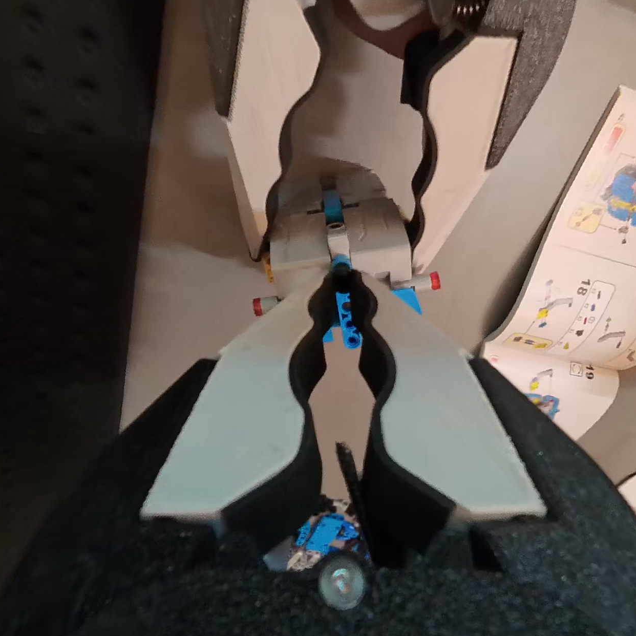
the spot at (520,149) to the model at (337,232) straight line (cm): 16.1
farther object (the spot at (149,127) | the model at (337,232)): spot at (149,127)
distance from camera to the spot at (82,444) (cm): 34.5
